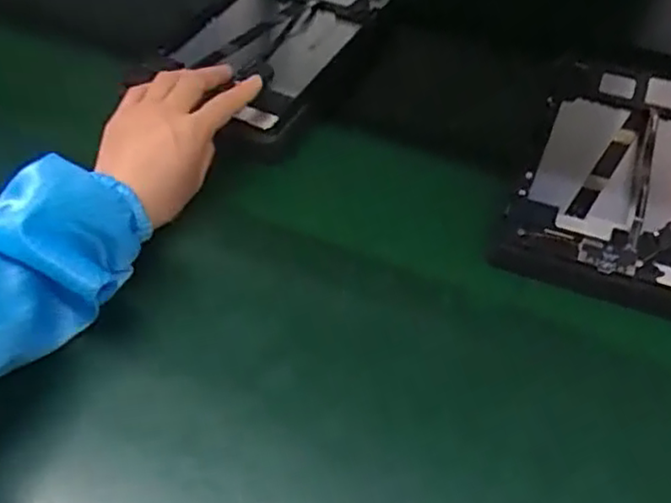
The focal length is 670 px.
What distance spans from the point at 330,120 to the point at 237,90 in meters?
0.103

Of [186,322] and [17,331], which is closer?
[17,331]

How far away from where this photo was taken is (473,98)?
2.291 ft

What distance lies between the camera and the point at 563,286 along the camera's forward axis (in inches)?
17.32

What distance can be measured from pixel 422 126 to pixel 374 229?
0.802 feet

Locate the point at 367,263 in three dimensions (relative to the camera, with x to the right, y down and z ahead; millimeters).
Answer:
(22, 8, 457)

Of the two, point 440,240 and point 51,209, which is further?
point 440,240

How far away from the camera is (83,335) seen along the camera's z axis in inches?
17.03

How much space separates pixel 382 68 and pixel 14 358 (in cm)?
41.2

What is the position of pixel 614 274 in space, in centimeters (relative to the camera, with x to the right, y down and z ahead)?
(18.0, 1.5, 42.2)

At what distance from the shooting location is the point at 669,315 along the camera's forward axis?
0.433 meters

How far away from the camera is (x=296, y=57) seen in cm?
59.2

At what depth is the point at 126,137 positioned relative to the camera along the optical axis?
0.492 meters

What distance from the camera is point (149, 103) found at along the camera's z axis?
18.78 inches

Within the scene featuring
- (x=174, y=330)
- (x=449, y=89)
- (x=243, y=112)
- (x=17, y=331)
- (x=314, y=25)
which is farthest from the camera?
(x=449, y=89)

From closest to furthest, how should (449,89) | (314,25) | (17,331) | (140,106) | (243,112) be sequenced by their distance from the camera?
(17,331) → (140,106) → (243,112) → (314,25) → (449,89)

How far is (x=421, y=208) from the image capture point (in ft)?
1.611

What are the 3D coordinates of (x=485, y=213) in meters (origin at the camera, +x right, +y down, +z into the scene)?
(0.108, -0.027, 0.474)

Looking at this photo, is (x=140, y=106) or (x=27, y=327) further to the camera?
(x=140, y=106)

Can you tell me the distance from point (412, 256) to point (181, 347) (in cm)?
16.2

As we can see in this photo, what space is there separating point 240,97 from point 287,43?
0.346 feet

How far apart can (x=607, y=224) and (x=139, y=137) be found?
12.98 inches

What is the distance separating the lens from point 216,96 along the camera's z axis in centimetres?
50.1
